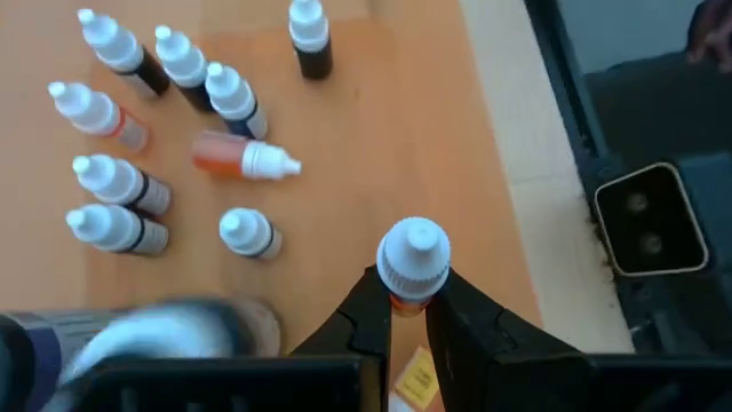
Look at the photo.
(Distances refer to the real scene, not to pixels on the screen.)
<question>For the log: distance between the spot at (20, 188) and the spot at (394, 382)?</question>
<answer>The spot at (394, 382) lies at a distance from the spot at (20, 188) of about 7.7 inches.</answer>
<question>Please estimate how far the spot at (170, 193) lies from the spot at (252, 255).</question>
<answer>The spot at (170, 193) and the spot at (252, 255) are 2.5 inches apart.</answer>
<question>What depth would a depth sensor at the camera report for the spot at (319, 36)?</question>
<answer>In this image, the depth of the spot at (319, 36) is roughly 6.8 inches.</answer>
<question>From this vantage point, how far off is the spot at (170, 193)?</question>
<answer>The image puts the spot at (170, 193) at a depth of 7.2 inches.</answer>
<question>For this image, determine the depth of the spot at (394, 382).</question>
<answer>The camera is separated from the spot at (394, 382) by 6.3 inches.</answer>
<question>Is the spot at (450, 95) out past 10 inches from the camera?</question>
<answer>no</answer>
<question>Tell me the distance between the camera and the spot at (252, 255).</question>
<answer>The estimated depth of the spot at (252, 255) from the camera is 6.1 inches.</answer>
